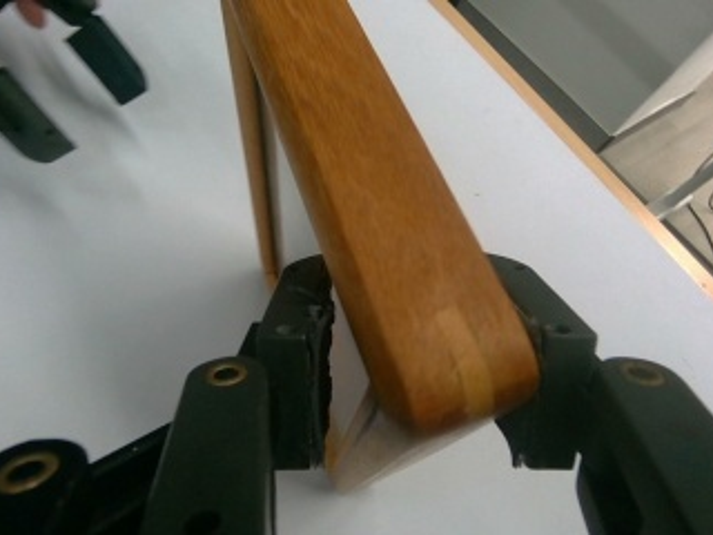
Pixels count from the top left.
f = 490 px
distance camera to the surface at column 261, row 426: 6 centimetres
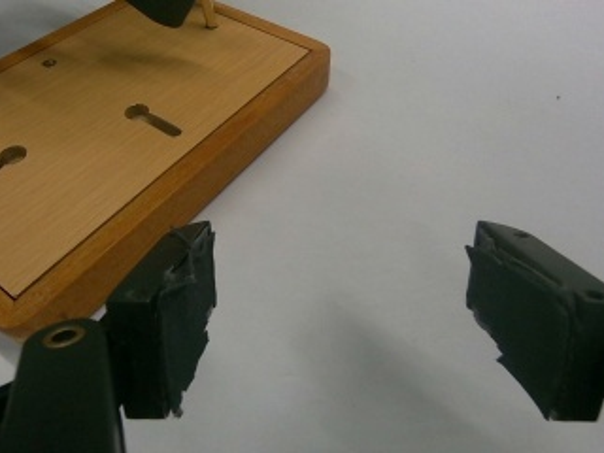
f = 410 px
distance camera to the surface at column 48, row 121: 16 centimetres
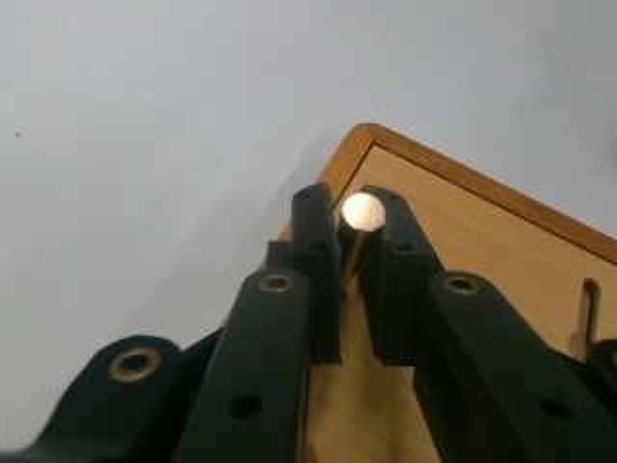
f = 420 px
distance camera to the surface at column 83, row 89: 16 centimetres
